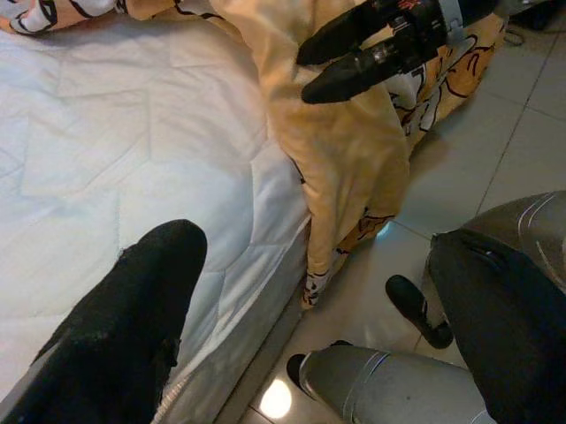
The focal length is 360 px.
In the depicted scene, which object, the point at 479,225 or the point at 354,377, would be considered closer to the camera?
the point at 354,377

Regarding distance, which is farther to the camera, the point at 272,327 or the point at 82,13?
the point at 272,327

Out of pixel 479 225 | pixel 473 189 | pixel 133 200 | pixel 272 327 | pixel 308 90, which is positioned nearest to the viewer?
pixel 308 90

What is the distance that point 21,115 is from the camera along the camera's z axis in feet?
1.169

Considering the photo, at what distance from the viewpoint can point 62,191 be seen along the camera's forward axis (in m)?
0.320

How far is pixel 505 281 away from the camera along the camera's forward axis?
2.84 inches

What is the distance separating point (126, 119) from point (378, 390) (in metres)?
0.333

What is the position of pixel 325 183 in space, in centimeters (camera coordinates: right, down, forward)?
(4.1, -3.1, 38.1)

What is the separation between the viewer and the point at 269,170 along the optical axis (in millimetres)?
360

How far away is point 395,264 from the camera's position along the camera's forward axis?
871 millimetres

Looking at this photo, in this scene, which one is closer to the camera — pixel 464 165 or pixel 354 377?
pixel 354 377

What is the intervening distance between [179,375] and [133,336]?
30.8cm

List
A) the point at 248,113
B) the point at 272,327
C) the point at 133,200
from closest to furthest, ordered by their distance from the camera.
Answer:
1. the point at 133,200
2. the point at 248,113
3. the point at 272,327

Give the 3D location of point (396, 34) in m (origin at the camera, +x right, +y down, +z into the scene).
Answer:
(0.072, -0.117, 0.235)

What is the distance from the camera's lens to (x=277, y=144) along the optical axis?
14.46 inches

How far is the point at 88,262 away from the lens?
29.6cm

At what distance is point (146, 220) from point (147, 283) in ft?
0.856

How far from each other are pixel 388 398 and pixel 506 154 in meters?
0.937

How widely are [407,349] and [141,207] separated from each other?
0.688 meters

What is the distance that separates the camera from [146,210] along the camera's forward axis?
0.316 metres

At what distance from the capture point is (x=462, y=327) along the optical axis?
8.5 cm

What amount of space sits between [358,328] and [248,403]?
0.928ft

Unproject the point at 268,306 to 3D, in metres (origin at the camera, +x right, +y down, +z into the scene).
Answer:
(-0.023, 0.123, 0.470)
